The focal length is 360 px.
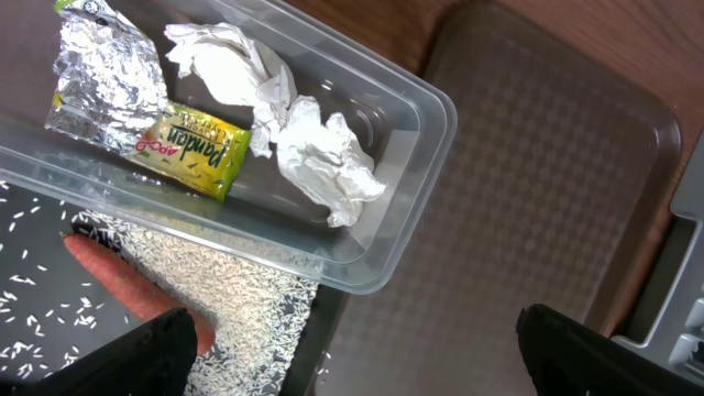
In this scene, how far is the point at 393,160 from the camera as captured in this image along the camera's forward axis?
26.9cm

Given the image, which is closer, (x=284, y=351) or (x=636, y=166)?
(x=284, y=351)

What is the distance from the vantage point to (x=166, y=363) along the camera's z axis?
0.082m

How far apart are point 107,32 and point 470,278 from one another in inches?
13.62

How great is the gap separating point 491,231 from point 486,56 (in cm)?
16.1

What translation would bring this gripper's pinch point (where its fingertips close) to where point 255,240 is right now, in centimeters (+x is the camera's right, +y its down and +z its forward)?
(-5.9, -0.9, 12.1)

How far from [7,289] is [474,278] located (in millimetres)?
380

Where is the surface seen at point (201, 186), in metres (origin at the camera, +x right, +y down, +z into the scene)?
(-0.114, -0.009, 0.267)

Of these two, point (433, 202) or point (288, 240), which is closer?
point (288, 240)

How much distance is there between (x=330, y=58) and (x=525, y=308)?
1.044ft

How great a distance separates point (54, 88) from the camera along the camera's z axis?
0.790 feet

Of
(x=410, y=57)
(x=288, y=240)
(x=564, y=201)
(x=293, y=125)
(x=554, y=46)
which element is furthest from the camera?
(x=564, y=201)

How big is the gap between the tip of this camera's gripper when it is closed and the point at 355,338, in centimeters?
25.3

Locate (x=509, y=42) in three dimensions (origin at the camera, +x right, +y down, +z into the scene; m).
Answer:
(0.138, -0.139, 0.315)

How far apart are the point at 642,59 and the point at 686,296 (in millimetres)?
245

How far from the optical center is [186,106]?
10.07 inches

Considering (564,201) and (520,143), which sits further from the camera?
(564,201)

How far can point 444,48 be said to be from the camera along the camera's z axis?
0.302 metres

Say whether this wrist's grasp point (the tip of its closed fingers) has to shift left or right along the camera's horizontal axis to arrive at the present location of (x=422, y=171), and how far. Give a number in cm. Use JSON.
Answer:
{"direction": "right", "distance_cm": 4.3}

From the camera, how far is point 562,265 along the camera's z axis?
376 mm

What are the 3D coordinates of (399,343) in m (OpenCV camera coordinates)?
(0.043, 0.139, 0.342)

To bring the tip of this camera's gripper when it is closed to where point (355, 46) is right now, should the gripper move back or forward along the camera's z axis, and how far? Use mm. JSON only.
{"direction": "forward", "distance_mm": 97}

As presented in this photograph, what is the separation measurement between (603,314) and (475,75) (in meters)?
0.304

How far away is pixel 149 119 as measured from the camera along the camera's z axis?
9.72 inches

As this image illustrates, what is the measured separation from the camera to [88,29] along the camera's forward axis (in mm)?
215

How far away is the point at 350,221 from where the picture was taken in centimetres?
28.4

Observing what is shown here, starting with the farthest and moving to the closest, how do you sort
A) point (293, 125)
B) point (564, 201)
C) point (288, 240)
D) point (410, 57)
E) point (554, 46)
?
point (564, 201), point (554, 46), point (410, 57), point (288, 240), point (293, 125)
